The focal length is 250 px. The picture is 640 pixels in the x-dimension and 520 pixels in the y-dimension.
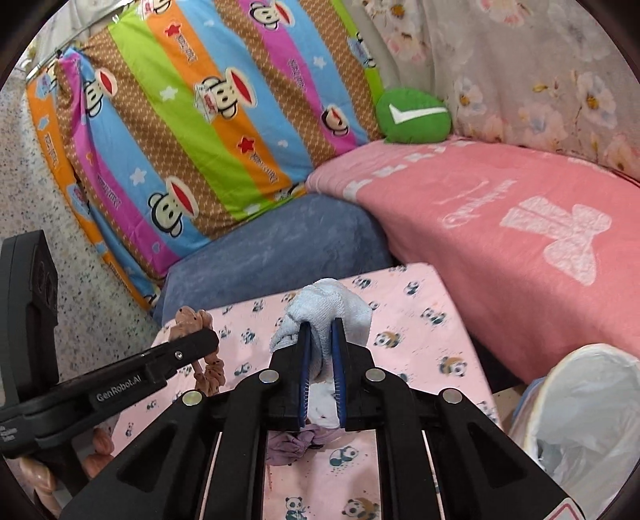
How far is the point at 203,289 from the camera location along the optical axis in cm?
61.6

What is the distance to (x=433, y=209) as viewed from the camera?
0.46 metres

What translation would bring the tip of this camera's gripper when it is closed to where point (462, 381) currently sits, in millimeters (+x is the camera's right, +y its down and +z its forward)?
(162, 93, 102)

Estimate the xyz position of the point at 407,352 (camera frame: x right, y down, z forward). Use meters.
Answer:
(0.110, 0.107, 0.294)

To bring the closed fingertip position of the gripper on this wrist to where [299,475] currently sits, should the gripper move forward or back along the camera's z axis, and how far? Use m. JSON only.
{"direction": "forward", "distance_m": 0.074}

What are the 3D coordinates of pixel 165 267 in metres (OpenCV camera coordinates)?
(-0.613, -0.008, 0.838)

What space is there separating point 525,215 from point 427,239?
21.6 cm

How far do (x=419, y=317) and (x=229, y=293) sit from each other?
1.519ft

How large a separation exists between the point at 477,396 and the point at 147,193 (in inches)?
39.51

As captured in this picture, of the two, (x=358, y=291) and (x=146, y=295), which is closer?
(x=358, y=291)

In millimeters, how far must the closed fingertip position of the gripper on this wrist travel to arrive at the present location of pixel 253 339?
311

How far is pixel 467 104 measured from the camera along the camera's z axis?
70.4cm

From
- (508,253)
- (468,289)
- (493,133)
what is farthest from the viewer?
(493,133)

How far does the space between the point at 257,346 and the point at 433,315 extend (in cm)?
28.0

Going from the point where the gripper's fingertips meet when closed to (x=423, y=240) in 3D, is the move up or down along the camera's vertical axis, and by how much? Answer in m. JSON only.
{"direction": "up", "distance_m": 0.098}

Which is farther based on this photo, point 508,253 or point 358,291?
point 358,291

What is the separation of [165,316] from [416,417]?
737 millimetres

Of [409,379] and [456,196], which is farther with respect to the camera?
[456,196]

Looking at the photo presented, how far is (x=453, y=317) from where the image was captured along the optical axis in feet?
1.01

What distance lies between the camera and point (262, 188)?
0.90m

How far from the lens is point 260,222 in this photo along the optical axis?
91.5 cm

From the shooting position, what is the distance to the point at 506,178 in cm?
47.0

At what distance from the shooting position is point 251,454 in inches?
1.89

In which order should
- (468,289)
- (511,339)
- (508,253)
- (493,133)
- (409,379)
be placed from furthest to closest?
1. (493,133)
2. (468,289)
3. (511,339)
4. (508,253)
5. (409,379)

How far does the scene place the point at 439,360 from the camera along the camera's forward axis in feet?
0.88

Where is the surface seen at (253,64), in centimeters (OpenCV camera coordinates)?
(-24.3, -73.1, 63.4)

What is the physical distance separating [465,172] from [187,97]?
90.8 centimetres
